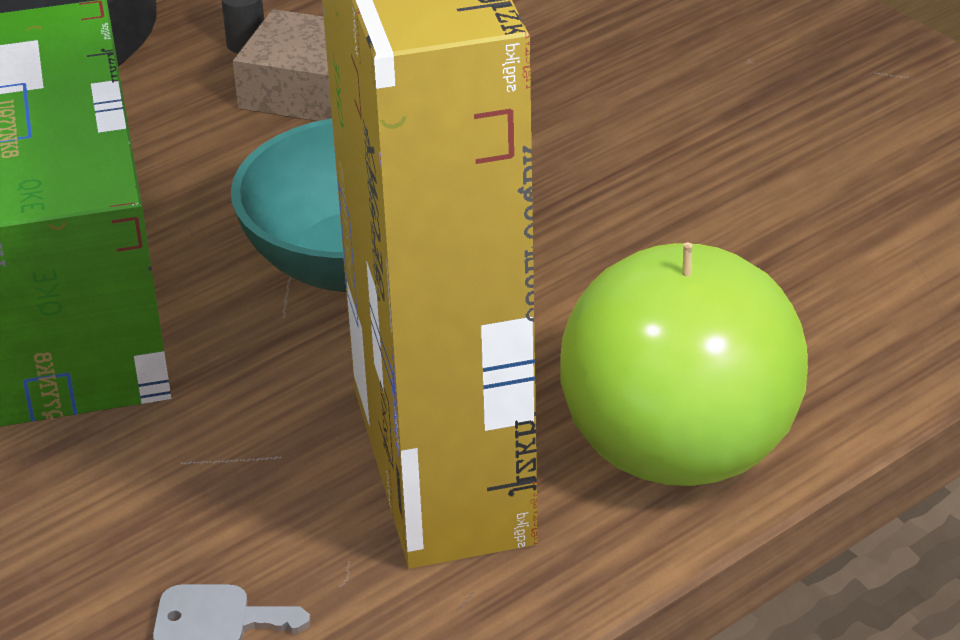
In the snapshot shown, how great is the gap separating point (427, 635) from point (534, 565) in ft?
0.132

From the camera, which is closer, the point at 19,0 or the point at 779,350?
the point at 779,350

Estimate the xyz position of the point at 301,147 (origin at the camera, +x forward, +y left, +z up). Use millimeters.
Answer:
(755, 61, 59)

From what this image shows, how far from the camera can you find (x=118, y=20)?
32.69 inches

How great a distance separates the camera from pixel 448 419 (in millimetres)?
595

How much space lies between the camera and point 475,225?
55.8 centimetres

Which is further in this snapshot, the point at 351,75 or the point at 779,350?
the point at 779,350

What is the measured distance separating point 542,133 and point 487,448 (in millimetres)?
223

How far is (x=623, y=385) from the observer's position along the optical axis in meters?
0.614

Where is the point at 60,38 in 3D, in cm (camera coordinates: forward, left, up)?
(71.6, 13.7, 9.2)

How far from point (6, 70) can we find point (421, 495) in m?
0.208

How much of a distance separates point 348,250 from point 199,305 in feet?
0.336

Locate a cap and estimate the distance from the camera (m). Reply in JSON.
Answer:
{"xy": [241, 21], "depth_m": 0.841}

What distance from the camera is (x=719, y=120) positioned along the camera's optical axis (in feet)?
2.640

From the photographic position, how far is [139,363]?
26.65 inches

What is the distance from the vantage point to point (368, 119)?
1.802 ft

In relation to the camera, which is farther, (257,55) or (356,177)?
(257,55)

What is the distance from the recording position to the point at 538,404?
0.682m
